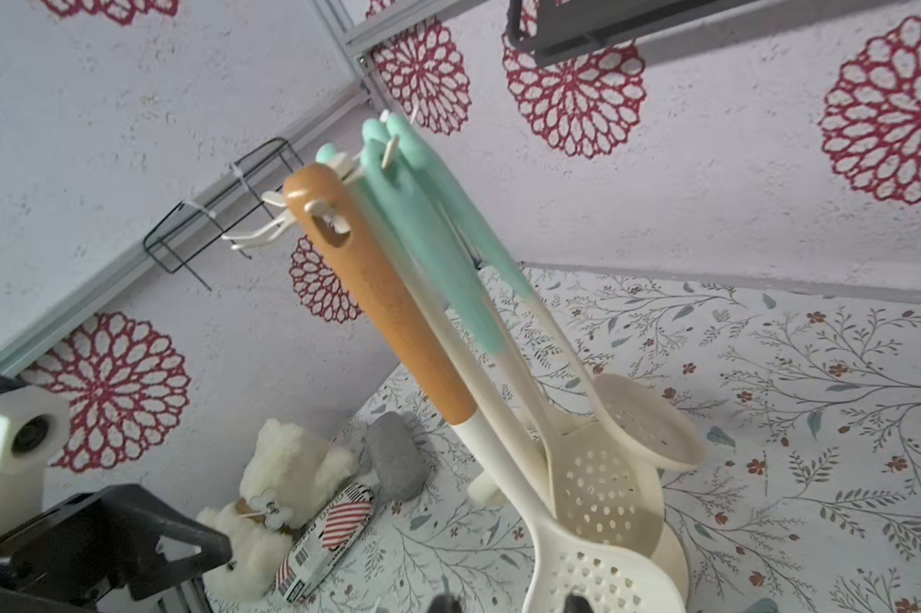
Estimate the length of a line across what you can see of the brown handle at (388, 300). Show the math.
Actual size ~ 12.5 cm
Edge pixels: (299, 170), (469, 418)
Size in pixels = sqrt((469 - 299)**2 + (418 - 170)**2) = 301 px
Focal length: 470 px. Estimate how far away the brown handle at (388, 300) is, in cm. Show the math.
Distance from the camera = focal length * actual size / size in pixels = 470 * 12.5 / 301 = 19.5 cm
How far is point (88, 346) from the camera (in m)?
0.627
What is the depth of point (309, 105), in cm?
76.7
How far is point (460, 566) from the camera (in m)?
0.534
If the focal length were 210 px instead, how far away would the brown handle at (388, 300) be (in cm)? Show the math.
Distance from the camera = focal length * actual size / size in pixels = 210 * 12.5 / 301 = 8.7 cm
